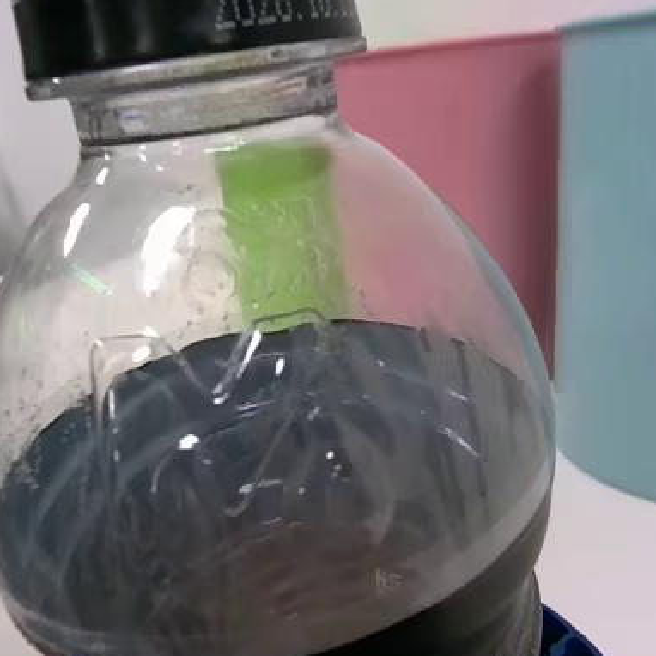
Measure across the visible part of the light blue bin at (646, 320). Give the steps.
Physical size ≈ 21.7 cm
Edges: (646, 16), (646, 497)
Size in pixels = 497 − 16 = 481 px
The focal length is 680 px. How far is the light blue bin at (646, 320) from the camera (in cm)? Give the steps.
Distance = focal length × physical size ÷ size in pixels = 680 × 21.7 ÷ 481 = 30.7 cm
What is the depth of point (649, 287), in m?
0.30
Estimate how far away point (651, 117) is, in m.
0.27
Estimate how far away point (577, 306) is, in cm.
34.1
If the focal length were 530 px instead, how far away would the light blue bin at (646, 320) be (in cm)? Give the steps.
Distance = focal length × physical size ÷ size in pixels = 530 × 21.7 ÷ 481 = 23.9 cm
